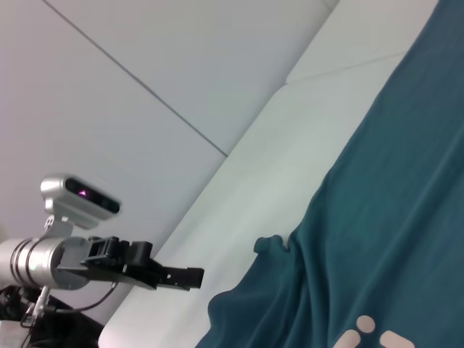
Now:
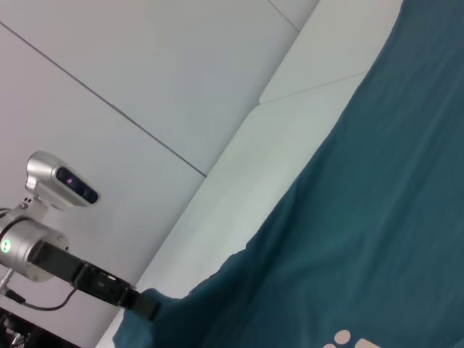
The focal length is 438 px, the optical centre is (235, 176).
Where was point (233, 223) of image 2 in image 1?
[254, 204]
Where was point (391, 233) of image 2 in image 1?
[426, 222]
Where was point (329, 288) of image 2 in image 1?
[354, 276]
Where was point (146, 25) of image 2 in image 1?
out of view
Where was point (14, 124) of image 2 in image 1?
[38, 90]
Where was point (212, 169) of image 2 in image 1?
[234, 149]
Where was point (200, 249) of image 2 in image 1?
[218, 228]
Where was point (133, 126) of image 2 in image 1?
[155, 100]
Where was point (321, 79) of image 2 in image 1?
[354, 60]
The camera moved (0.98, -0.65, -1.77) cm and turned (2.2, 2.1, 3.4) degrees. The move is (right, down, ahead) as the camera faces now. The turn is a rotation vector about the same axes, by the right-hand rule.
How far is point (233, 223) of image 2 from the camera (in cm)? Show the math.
In image 1: (254, 204)
Lens distortion: small
Corrected for the turn = (254, 204) rotated by (-2.2, -2.1, -3.4) degrees = (240, 220)
Parallax in x = 240 - 233 = 7 px, too small to triangulate
Estimated depth ≈ 68.0 cm
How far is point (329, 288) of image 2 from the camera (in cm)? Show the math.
In image 1: (354, 276)
Lens distortion: small
Corrected for the turn = (354, 276) rotated by (-2.2, -2.1, -3.4) degrees = (344, 286)
Parallax in x = 344 - 329 = 15 px
Pixels from centre = 344 - 235 = 109 px
Depth = (focal length * move right - pixels from centre * move ahead) / parallax = (438 * 0.98 - 109 * (-1.77)) / 15 = (429.24 - (-192.93)) / 15 = 622.17 / 15 = 41.5 cm
